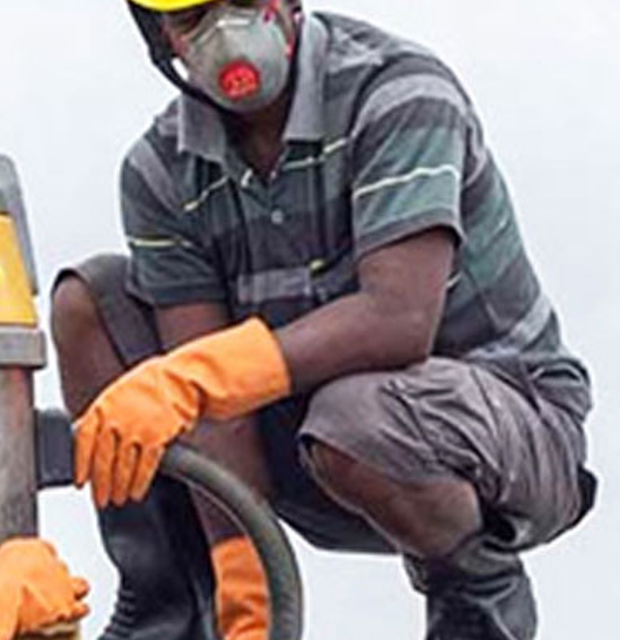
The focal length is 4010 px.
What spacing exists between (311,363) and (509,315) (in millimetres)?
492

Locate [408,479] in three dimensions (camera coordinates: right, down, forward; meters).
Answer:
(0.15, 0.24, 5.98)

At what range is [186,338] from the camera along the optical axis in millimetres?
6354

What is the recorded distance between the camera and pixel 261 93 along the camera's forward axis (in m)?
6.05

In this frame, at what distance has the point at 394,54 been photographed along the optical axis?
20.3ft

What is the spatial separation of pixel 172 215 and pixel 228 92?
40cm

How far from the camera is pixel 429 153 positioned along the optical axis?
604 centimetres

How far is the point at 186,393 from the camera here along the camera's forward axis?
5.88 m

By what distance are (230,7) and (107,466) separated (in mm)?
735

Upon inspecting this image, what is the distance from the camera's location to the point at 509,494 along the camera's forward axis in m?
6.16

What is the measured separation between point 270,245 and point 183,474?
0.52m

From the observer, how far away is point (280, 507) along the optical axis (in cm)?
647

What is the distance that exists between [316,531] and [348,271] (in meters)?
0.52

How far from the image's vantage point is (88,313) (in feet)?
21.3

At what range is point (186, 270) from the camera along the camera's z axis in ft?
20.9

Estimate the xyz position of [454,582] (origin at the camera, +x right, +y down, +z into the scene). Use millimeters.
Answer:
(225, 409, 6244)

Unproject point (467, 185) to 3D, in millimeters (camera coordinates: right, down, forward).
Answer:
(246, -209, 6250)

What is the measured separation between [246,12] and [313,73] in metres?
0.16
